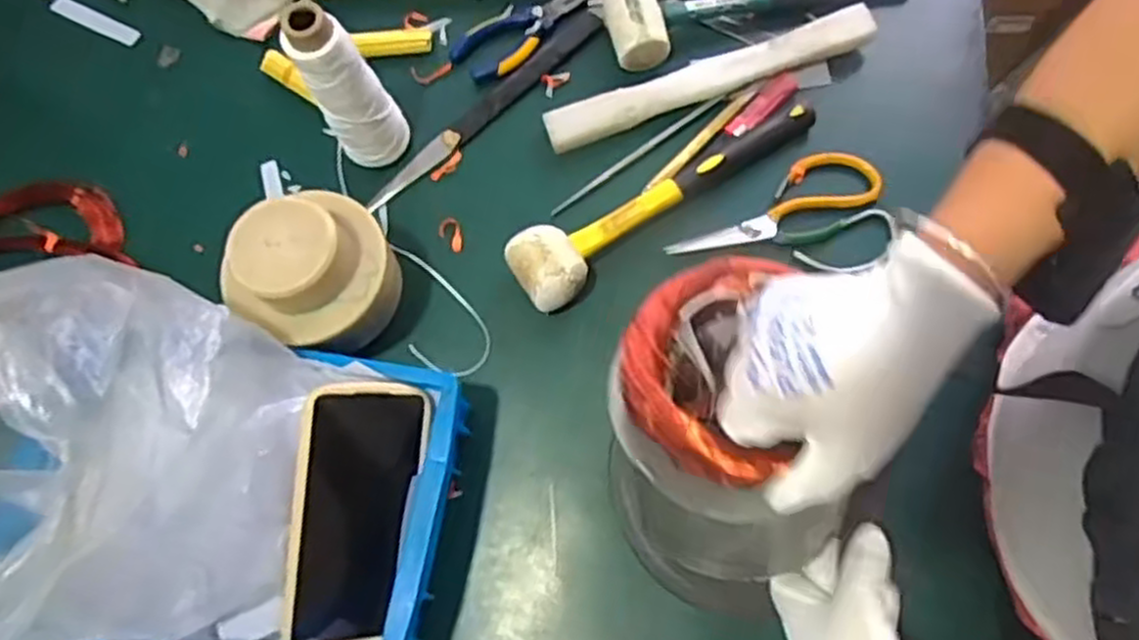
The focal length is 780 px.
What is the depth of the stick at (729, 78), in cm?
68.0
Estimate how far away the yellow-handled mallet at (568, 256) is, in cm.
62.7
